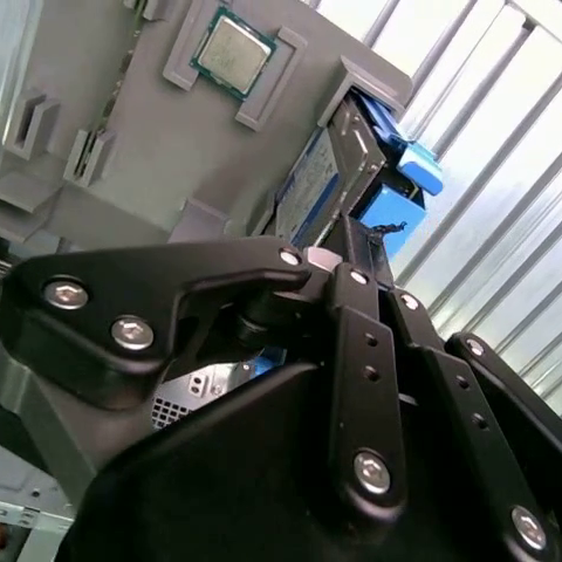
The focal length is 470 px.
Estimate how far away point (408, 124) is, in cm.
30.8
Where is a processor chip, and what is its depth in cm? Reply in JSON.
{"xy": [233, 55], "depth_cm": 26.3}
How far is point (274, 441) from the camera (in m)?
0.071
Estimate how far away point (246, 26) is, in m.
0.258
